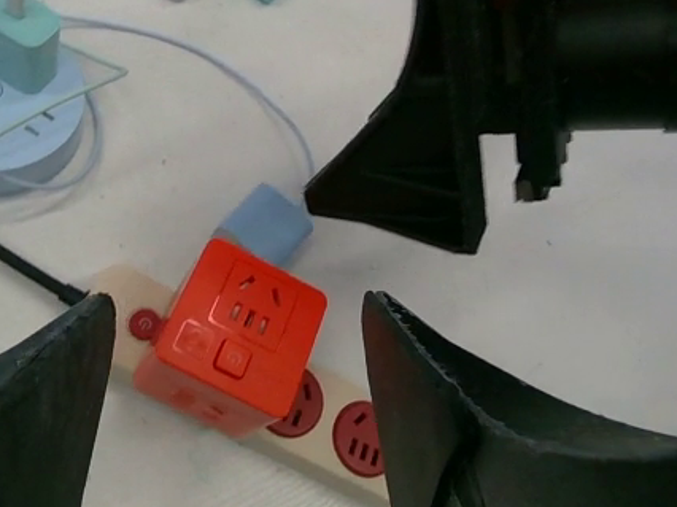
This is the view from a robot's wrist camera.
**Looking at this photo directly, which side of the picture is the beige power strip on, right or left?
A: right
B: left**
B

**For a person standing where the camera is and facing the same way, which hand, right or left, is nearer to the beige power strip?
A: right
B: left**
B

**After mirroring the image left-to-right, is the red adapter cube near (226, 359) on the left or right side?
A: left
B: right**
B

